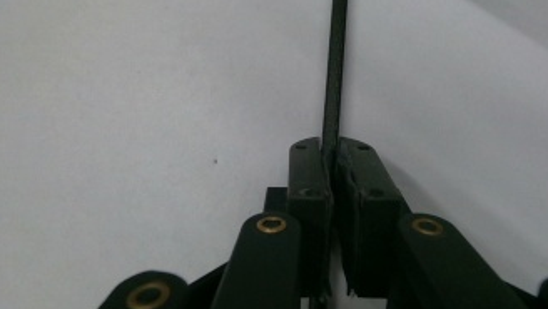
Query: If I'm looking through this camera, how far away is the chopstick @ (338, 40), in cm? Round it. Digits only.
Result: 12
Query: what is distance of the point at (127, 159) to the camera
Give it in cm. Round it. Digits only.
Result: 12
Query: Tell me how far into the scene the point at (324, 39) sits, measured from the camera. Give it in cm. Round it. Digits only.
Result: 13
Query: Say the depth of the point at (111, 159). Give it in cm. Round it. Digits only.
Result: 12
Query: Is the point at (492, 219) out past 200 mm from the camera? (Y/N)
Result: N
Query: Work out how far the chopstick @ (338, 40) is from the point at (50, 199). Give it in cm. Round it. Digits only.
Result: 11
